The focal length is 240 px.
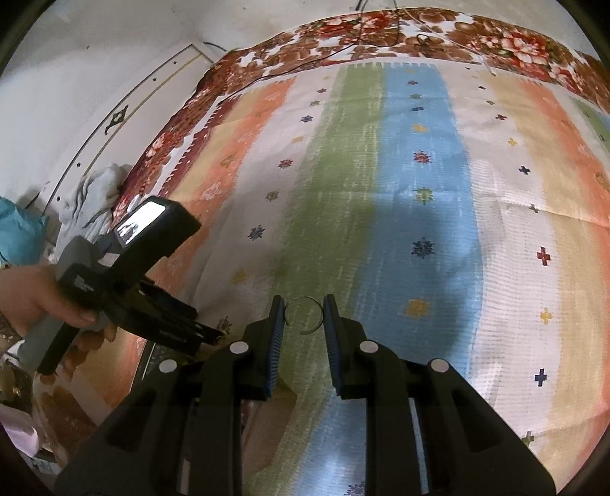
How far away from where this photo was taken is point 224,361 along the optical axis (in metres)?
0.070

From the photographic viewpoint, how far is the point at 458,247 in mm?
185

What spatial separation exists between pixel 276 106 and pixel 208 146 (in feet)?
0.582

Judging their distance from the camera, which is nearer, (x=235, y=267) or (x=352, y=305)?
(x=352, y=305)

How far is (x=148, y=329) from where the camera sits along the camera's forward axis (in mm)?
130

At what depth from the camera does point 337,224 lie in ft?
0.817

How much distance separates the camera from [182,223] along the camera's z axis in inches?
6.11

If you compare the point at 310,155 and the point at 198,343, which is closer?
the point at 198,343

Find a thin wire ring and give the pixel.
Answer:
[302,301]

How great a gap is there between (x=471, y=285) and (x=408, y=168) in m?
0.152

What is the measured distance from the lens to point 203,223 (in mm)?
334

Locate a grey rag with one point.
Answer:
[95,190]

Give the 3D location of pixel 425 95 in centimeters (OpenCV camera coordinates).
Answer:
(20.7, -26.1, 30.1)

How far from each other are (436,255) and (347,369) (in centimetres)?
16.5

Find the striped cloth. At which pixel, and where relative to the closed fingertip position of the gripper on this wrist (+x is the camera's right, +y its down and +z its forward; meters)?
(419, 190), offset (0.123, -0.097, 0.099)

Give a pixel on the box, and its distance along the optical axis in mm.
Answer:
[152,359], 181 mm

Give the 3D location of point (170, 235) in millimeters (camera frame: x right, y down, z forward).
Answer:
(-97, -8, 149)

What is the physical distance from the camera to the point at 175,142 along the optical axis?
1.891 feet

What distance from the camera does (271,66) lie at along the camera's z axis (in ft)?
1.966

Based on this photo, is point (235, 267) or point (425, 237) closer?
point (425, 237)

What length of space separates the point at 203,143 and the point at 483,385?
646 mm
